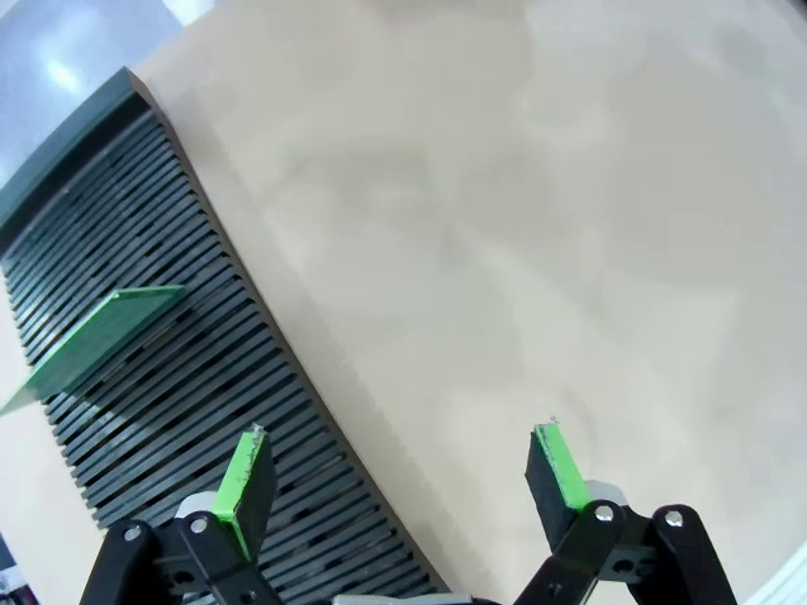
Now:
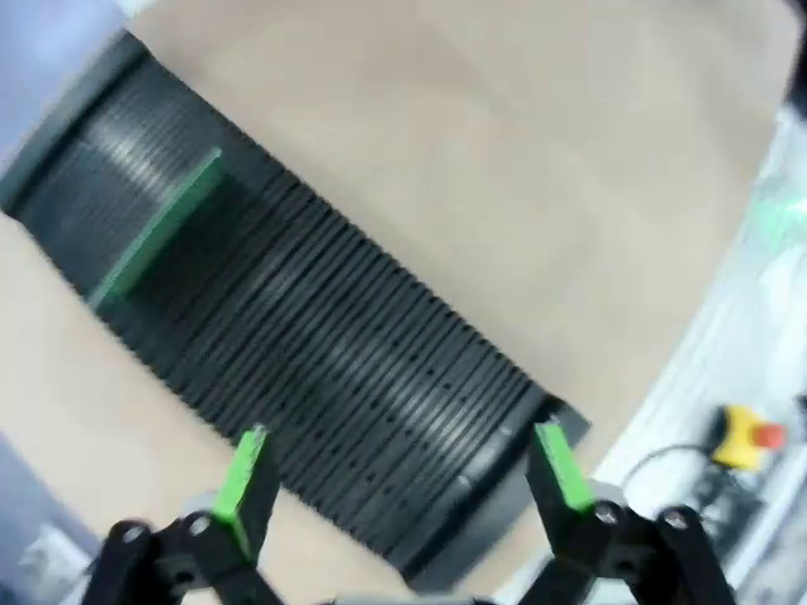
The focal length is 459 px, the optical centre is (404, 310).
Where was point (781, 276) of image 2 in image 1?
out of view
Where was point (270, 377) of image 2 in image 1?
hidden
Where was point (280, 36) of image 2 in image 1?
[310, 101]
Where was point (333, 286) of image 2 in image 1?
hidden
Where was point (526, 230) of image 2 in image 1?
hidden
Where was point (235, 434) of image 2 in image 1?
hidden
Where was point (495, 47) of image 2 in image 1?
[603, 169]
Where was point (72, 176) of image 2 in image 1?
[46, 231]
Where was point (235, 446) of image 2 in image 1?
hidden
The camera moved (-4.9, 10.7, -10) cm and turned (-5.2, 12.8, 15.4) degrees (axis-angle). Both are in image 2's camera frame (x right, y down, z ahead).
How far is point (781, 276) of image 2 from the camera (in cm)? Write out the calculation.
In image 1: out of view, so can't triangulate
Depth by eye ≈ 58.1 cm
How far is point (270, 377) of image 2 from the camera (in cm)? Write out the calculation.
In image 1: hidden, so can't triangulate
Depth by eye ≈ 30.6 cm
